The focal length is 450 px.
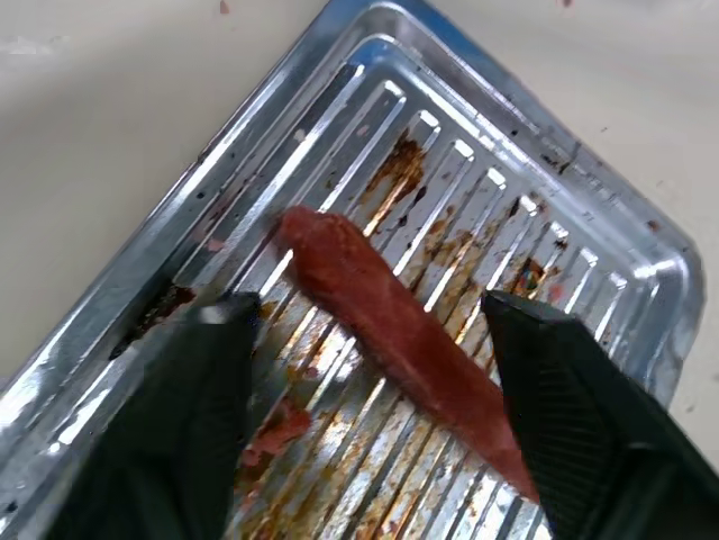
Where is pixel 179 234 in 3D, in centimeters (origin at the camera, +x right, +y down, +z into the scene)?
(-3.8, -0.7, 9.6)

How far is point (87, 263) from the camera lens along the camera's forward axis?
4.14 inches

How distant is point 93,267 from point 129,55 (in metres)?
0.06

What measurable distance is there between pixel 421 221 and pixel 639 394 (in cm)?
7.6

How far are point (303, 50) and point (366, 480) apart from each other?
0.11 meters

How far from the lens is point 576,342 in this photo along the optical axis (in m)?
0.07

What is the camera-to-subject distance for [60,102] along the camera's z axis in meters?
0.11

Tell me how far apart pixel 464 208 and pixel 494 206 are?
11mm

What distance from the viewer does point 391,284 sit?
4.36 inches

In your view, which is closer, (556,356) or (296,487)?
(556,356)

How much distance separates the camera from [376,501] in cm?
11.5

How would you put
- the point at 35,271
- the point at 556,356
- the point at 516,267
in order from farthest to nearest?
the point at 516,267 > the point at 35,271 > the point at 556,356

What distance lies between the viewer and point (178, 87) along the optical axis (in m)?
0.12

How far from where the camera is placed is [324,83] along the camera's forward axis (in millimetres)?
118

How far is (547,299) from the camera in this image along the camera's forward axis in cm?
14.0

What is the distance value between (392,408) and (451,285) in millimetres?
39

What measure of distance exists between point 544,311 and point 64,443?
98mm

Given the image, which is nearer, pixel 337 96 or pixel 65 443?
pixel 65 443

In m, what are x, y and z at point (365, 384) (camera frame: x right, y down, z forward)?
(0.003, 0.030, 0.117)

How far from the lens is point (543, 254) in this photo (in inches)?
5.59

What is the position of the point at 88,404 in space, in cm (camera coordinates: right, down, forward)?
(-5.4, 2.8, 9.0)

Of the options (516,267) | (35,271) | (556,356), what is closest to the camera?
(556,356)

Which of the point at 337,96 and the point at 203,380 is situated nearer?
the point at 203,380
